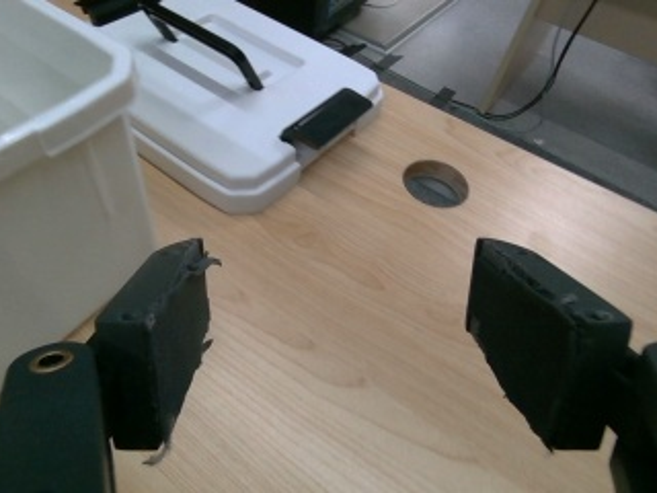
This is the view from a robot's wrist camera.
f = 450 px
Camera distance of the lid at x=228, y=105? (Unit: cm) Depth: 31.2 cm.
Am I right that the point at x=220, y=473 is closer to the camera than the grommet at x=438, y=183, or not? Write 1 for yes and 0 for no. 1
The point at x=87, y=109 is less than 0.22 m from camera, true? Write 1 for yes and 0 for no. 1
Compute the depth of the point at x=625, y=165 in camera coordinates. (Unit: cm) 139.2 cm, roughly.
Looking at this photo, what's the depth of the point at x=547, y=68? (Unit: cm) It's 167.9 cm away.
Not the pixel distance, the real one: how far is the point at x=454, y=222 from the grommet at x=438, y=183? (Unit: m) Just about 0.038 m.
